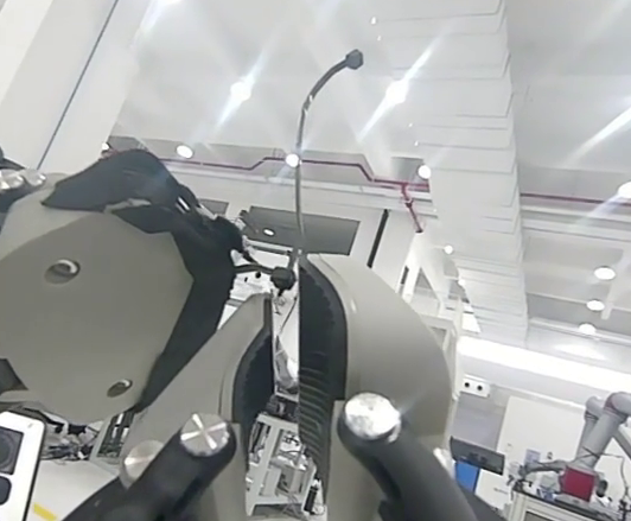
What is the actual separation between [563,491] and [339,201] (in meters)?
3.844

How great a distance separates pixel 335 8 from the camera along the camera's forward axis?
3991 millimetres

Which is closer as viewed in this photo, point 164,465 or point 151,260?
point 164,465

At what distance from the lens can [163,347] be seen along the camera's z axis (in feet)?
0.552

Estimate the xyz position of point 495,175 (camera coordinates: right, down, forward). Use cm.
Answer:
(143.7, -66.7, 440.1)

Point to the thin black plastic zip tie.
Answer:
(298, 204)

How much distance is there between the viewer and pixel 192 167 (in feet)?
21.051

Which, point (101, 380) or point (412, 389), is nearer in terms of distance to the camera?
point (412, 389)

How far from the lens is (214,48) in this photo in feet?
16.269

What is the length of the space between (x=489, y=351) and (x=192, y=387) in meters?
6.657

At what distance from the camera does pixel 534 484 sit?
8.178 feet

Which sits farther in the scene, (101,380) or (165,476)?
(101,380)

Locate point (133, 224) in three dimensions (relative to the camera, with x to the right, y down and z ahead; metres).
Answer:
(-0.054, -0.010, 0.153)

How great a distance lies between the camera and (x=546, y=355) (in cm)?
622.1

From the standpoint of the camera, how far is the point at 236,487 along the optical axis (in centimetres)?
8.8

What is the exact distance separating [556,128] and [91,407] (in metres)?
4.871

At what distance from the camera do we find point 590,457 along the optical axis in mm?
2432

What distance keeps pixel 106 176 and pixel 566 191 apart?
5.406m
